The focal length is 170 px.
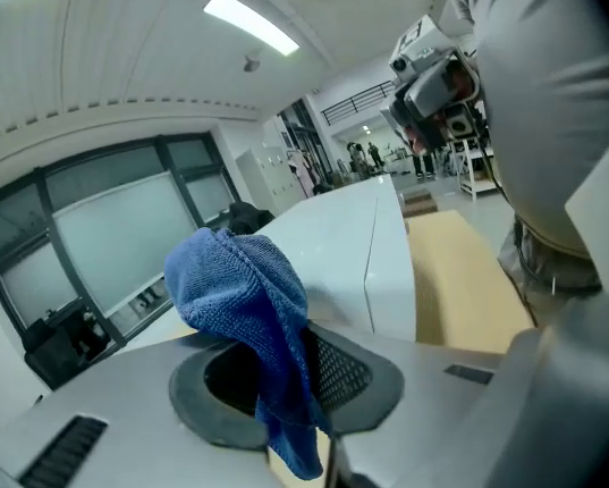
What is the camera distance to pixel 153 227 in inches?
68.62

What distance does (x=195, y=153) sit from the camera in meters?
2.351

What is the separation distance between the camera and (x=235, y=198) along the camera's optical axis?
2.910 metres

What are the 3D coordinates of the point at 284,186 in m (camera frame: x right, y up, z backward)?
(-0.352, 1.020, -2.930)

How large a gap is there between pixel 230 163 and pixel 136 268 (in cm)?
219.4

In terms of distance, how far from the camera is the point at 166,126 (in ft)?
5.403

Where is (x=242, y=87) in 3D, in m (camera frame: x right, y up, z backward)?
(-0.968, 2.593, -2.100)

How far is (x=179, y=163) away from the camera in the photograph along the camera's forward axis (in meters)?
2.106

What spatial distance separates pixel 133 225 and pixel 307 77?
3770 mm

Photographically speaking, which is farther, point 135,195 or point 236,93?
point 236,93

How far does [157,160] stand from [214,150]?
1052mm

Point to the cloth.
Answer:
(242, 287)

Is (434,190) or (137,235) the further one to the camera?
(434,190)

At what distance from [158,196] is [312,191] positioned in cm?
332.0

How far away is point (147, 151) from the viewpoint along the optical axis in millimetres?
1685

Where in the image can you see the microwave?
(338, 230)

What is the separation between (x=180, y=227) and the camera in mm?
2070

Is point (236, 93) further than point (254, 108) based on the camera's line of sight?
No

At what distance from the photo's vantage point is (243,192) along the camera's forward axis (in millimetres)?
2844
